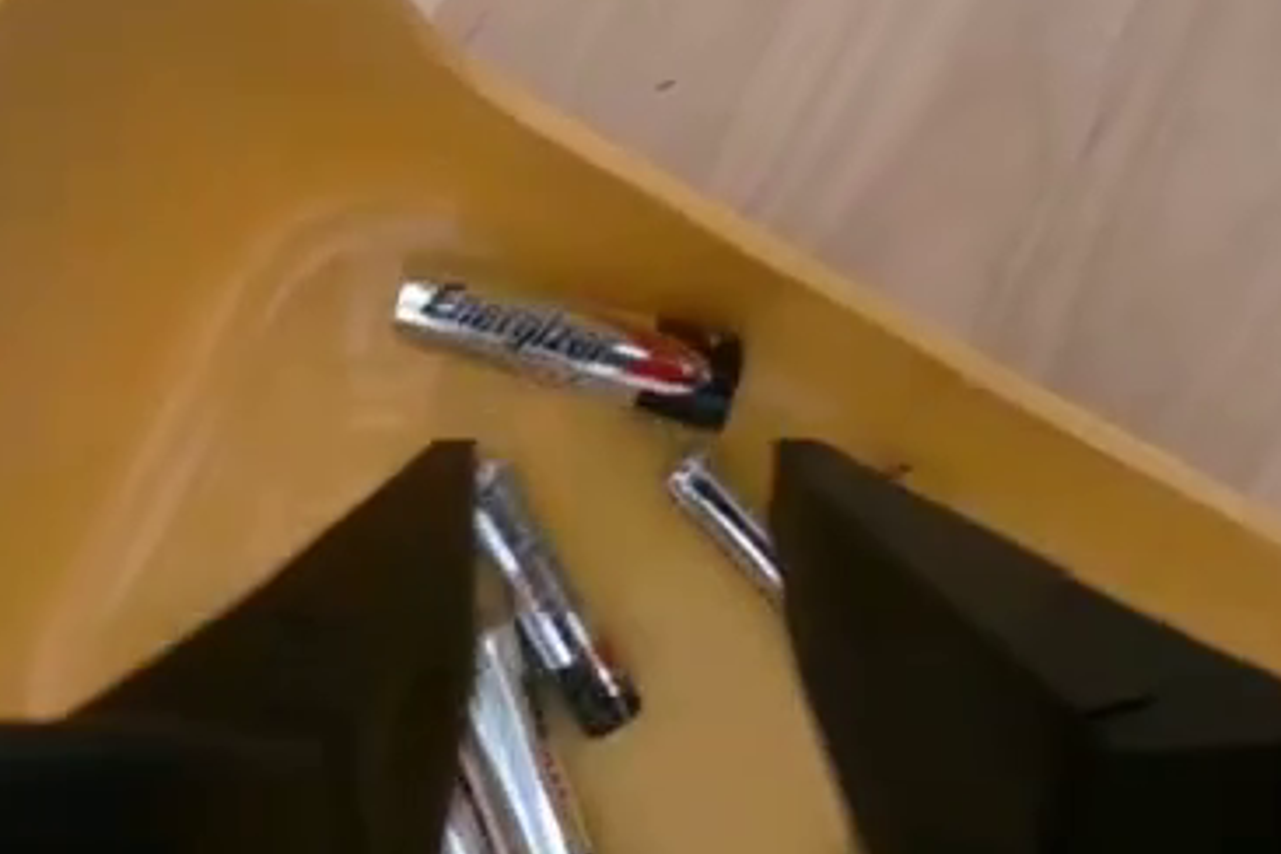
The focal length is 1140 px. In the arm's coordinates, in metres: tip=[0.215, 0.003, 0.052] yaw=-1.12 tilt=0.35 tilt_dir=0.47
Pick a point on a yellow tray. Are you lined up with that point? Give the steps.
Yellow tray: pixel (96, 187)
Spot straight below the gripper: (595, 427)
Error right in the image ≈ -0.058 m
Error up in the image ≈ 0.032 m
Image right, in the arm's axes = (cos(yaw), sin(yaw)) = (cos(-1.12), sin(-1.12)) = (0.436, -0.900)
Image up, in the arm's axes = (-sin(yaw), cos(yaw)) = (0.900, 0.436)
Move = error right × image right + error up × image up = -0.058 × (0.436, -0.900) + 0.032 × (0.900, 0.436) = (0.004, 0.066) m
New position = tip + move = (0.215, 0.003) + (0.004, 0.066) = (0.219, 0.069) m
Distance to move = √(0.004² + 0.066²) = 0.066 m
Lined up (within 0.02 m)? 0.066 ≥ 0.02, so no
